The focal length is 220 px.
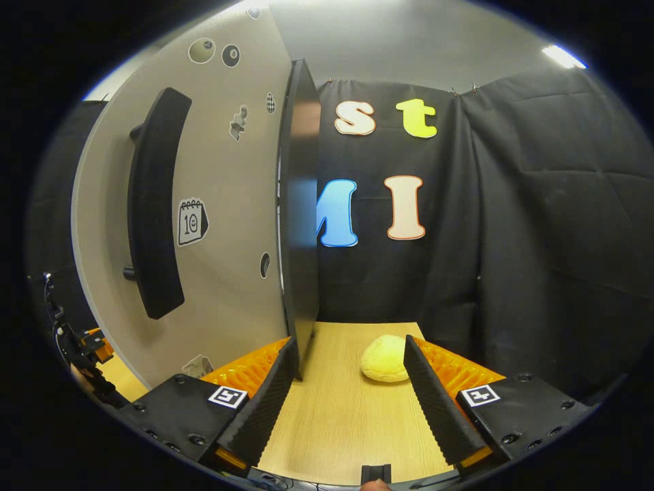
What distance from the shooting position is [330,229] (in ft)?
2.67

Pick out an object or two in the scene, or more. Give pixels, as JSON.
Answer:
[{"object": "pale yellow bun", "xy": [384, 358]}]

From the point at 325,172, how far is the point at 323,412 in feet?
2.82

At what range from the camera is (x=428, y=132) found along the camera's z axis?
76.6 cm

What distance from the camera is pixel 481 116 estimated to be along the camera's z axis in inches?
24.41

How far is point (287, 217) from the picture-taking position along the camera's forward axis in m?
0.37

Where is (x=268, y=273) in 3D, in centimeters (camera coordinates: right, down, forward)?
(-9.5, 5.0, 34.3)

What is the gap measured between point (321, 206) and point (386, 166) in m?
0.32

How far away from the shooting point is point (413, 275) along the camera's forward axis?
2.691ft

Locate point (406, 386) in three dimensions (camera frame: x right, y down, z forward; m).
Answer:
(0.182, 0.389, 0.401)

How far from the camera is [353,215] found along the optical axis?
0.81 metres

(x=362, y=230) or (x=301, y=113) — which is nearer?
(x=301, y=113)

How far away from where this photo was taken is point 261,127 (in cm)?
27.5

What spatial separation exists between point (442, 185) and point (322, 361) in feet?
2.80

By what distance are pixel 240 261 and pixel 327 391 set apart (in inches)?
16.24

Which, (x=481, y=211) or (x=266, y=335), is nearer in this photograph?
(x=266, y=335)

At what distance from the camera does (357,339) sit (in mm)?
666
